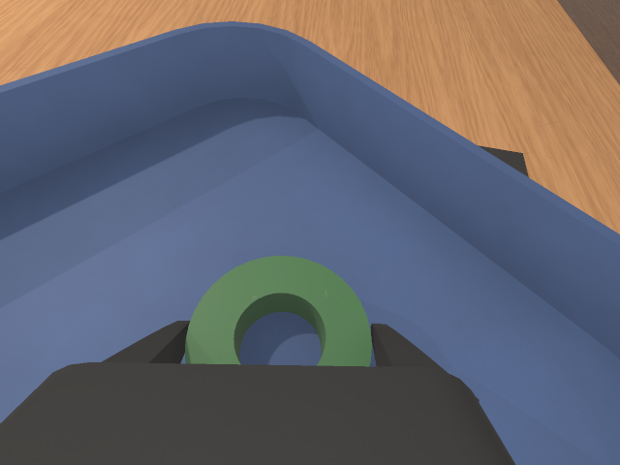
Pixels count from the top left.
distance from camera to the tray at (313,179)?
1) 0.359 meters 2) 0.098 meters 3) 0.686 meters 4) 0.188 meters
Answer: 4)
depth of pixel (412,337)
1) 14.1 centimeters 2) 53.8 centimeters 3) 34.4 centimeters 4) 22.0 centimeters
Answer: 1)
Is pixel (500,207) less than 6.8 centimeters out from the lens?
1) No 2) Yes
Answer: 1)
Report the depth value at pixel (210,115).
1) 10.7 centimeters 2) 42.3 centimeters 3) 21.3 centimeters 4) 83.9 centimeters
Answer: 3)
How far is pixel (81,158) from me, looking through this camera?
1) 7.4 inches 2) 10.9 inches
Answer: 1)
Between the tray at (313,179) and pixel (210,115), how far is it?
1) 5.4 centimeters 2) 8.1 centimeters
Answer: 2)
